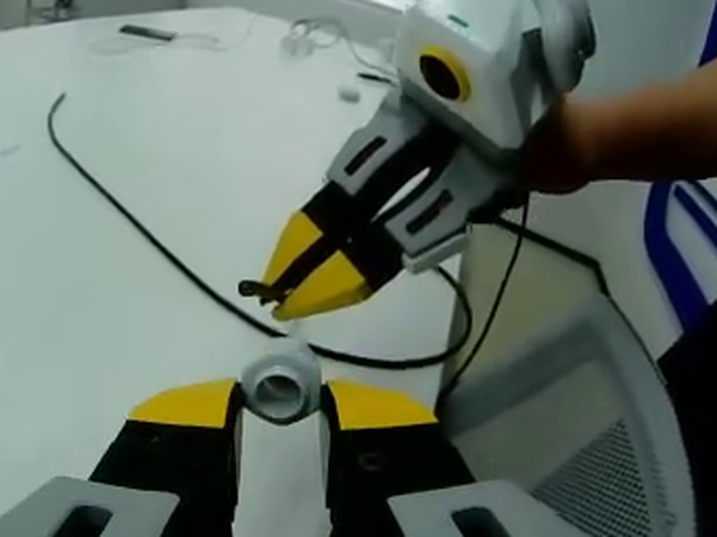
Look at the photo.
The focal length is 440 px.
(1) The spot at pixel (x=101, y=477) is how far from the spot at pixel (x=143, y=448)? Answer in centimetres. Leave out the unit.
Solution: 1.2
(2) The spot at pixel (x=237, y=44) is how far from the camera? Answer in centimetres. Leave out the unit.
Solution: 118.3
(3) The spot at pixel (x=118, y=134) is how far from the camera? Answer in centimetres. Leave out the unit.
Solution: 54.9
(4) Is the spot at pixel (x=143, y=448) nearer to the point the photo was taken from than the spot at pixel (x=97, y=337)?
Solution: Yes
